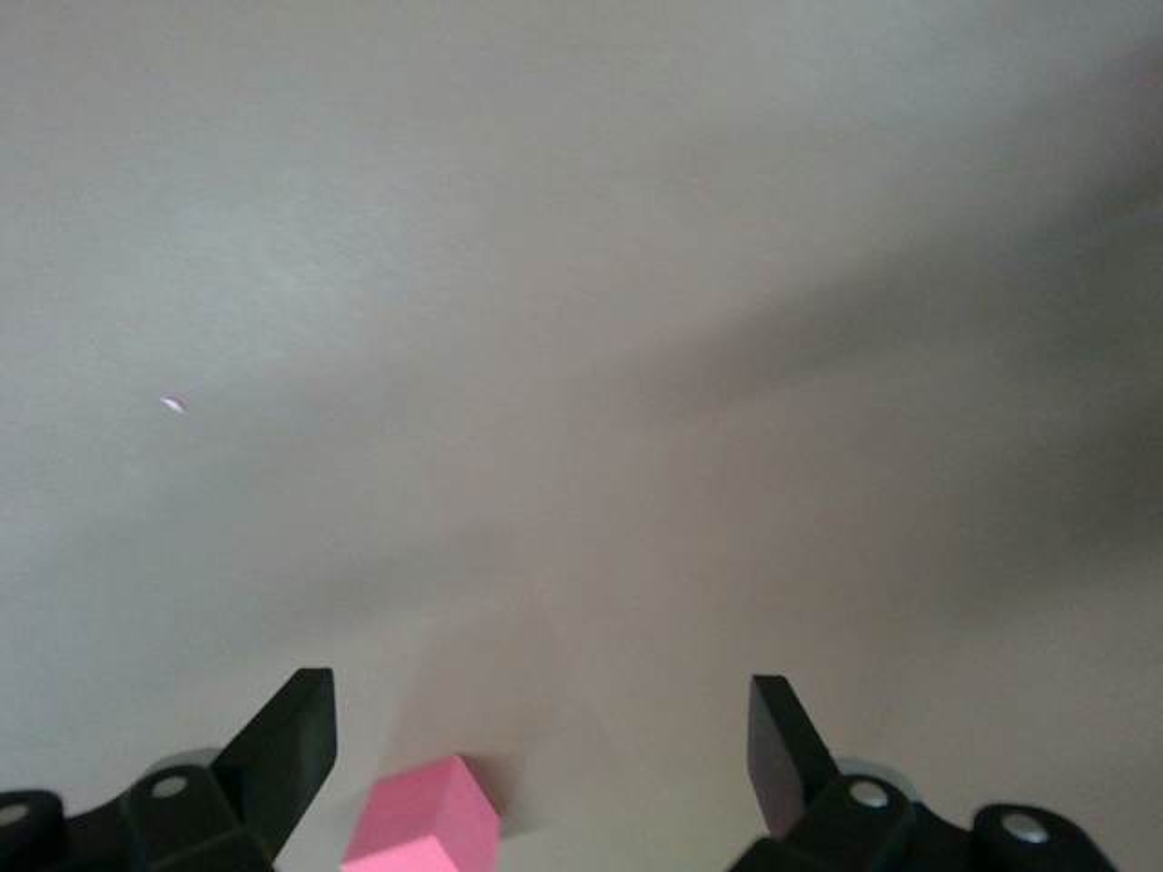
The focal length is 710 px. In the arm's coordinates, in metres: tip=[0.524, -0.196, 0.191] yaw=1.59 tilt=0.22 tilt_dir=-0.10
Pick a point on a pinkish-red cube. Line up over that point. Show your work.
Pinkish-red cube: pixel (427, 823)
Spot straight below the gripper: (575, 446)
Offset right in the picture ≈ -0.082 m
Offset up in the picture ≈ -0.195 m
Picture right, in the arm's axes = (cos(yaw), sin(yaw)) = (cos(1.59), sin(1.59)) = (-0.019, 1.000)
Picture up, in the arm's axes = (-sin(yaw), cos(yaw)) = (-1.000, -0.019)
Move = offset right × picture right + offset up × picture up = -0.082 × (-0.019, 1.000) + (-0.195) × (-1.000, -0.019) = (0.197, -0.078) m
Target = tip + move = (0.524, -0.196) + (0.197, -0.078) = (0.721, -0.274) m
Length of the move = √(0.197² + (-0.078)²) = 0.212 m
Lined up already (within 0.02 m)? 0.212 ≥ 0.02, so no
